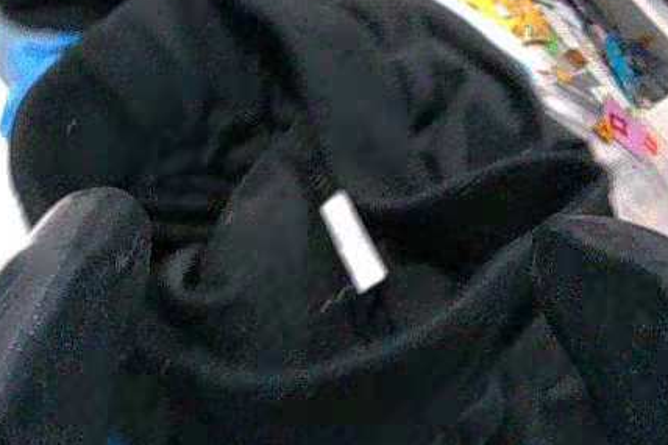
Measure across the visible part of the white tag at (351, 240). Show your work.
Actual size: about 3.0 cm
Edges: (330, 197), (375, 287)
Size in the image = sqrt((375 - 330)^2 + (287 - 197)^2) = 101 px
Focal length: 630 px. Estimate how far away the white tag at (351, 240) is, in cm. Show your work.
Distance from the camera = focal length * actual size / size in the image = 630 * 3.0 / 101 = 18.7 cm
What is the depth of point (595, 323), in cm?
8.7
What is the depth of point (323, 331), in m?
0.192
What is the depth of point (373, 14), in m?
0.222
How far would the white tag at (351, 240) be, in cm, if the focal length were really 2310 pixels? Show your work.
Distance from the camera = focal length * actual size / size in the image = 2310 * 3.0 / 101 = 68.6 cm
